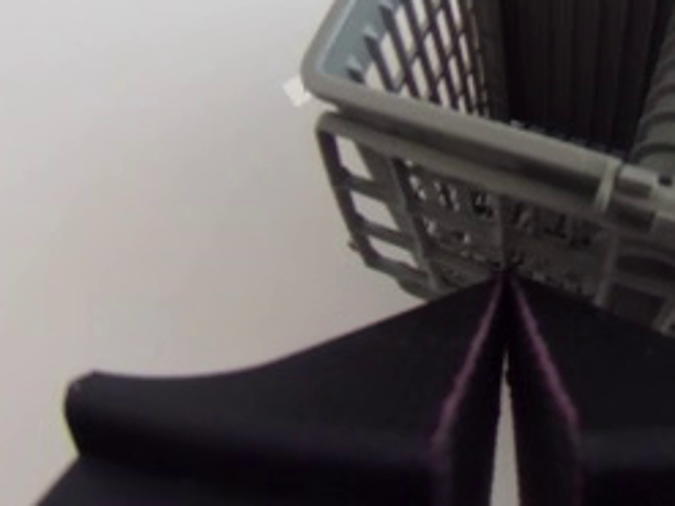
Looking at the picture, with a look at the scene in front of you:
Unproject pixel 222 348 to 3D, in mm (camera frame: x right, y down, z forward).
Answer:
(-41, 34, 212)

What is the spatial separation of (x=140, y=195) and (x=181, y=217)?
0.084ft

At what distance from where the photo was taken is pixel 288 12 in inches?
10.61

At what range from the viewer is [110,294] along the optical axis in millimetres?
235

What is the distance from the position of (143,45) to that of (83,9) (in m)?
0.07

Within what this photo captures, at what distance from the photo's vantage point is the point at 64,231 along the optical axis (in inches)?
10.03

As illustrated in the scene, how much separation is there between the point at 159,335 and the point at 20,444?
0.08 metres

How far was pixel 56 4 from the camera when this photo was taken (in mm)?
335

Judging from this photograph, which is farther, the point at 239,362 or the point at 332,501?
the point at 239,362

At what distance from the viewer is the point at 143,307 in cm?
22.8

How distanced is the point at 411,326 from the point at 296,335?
0.13 m

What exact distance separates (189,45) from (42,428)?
18.3 centimetres

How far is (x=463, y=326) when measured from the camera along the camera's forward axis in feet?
0.27

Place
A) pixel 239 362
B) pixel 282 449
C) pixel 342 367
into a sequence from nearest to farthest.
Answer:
pixel 282 449 < pixel 342 367 < pixel 239 362

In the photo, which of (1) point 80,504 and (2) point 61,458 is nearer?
(1) point 80,504

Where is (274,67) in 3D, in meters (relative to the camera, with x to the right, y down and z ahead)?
(-0.029, -0.077, 0.257)

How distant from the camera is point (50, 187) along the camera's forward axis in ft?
0.88

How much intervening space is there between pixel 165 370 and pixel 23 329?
78mm

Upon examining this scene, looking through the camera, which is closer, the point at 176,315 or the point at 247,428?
the point at 247,428

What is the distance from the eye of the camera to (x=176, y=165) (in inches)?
9.85

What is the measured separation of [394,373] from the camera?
6.5 cm

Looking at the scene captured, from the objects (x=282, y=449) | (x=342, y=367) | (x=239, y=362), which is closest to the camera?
(x=282, y=449)

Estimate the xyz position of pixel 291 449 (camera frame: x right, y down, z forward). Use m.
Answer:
(-0.004, 0.014, 0.044)
